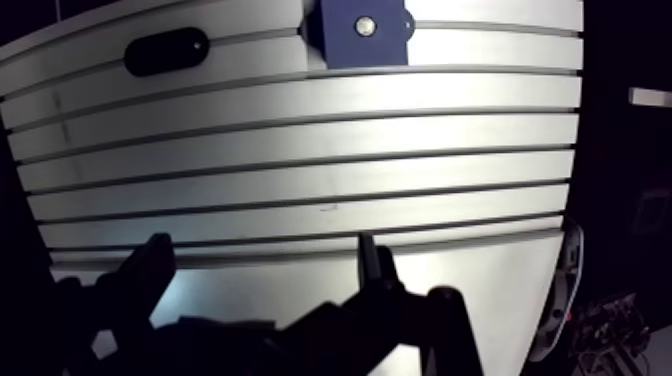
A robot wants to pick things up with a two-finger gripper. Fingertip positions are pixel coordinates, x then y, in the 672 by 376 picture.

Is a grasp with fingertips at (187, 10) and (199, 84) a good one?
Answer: Yes

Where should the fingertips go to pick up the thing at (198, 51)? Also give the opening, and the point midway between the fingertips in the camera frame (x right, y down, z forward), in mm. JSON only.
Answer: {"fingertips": [[150, 17], [160, 91]], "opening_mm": 87, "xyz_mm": [-198, -161, 375]}

